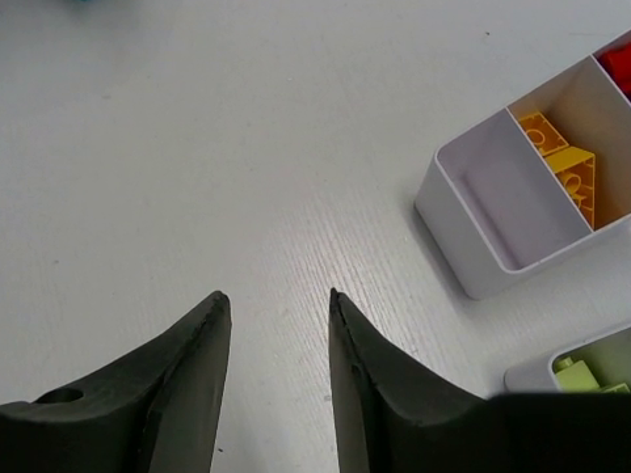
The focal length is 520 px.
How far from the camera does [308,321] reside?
0.36m

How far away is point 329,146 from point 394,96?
0.07m

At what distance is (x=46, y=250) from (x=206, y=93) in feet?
0.58

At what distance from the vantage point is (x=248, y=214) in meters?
0.39

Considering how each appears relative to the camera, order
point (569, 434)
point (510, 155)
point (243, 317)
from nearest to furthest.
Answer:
point (569, 434) → point (510, 155) → point (243, 317)

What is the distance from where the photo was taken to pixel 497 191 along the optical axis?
1.191 feet

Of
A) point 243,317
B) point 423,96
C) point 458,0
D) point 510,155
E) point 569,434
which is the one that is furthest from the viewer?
point 458,0

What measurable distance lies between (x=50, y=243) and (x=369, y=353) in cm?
34.7

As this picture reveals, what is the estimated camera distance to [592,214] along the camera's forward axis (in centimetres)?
34.0

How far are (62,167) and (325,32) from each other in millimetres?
248

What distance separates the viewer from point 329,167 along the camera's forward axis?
0.41 m

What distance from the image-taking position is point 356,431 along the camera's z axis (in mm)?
84

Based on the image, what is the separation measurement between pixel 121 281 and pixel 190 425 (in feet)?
0.96

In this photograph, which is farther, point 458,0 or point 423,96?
point 458,0

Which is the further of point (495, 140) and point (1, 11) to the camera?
point (1, 11)

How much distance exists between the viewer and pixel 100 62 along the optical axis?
43.5 centimetres

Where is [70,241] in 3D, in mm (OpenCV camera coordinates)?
(-183, 4, 376)

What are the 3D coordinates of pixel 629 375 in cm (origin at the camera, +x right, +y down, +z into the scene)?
(17.8, 7.9, 29.2)

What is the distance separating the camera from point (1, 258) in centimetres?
36.9

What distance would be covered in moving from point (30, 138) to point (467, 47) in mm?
373

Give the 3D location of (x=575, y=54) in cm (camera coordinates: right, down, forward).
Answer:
(22.4, -15.7, 45.0)

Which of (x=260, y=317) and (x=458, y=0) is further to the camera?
(x=458, y=0)

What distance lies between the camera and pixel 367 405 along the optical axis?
2.93 inches
